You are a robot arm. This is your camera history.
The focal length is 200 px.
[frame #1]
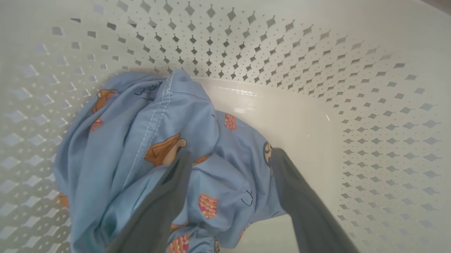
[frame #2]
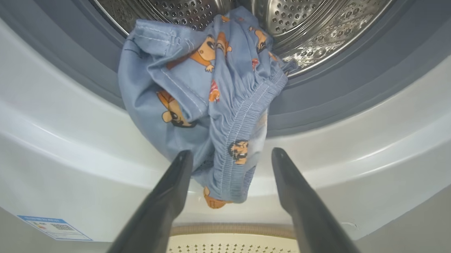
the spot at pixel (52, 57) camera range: 0.15 metres.
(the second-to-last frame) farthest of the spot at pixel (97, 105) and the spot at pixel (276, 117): The spot at pixel (276, 117).
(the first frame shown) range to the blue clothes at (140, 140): 0.17 metres.
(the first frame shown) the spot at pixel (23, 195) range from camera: 0.13 metres.
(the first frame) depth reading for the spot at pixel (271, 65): 0.18 metres.
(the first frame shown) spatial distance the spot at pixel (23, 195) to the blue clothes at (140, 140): 0.08 metres.
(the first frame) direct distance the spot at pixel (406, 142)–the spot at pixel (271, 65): 0.14 metres.
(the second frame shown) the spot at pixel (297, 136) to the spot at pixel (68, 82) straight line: 0.20 metres.
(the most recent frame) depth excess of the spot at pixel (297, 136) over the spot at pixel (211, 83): 0.04 metres.
